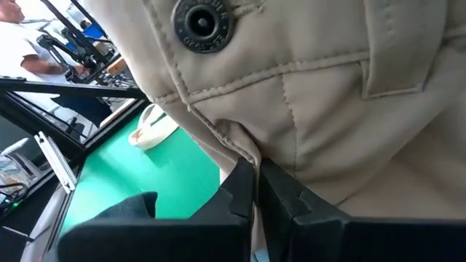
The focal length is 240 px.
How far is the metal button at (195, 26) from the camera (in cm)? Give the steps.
Actual size ≈ 2.1 cm
Endpoints: (174, 26), (233, 26)
Size in the image = 233 − 174 = 59 px
Distance from the camera = focal length × actual size / size in the image = 240 × 2.1 / 59 = 8.5 cm
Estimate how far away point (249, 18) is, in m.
0.083
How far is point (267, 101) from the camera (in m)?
0.094
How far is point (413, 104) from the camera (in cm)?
9.8
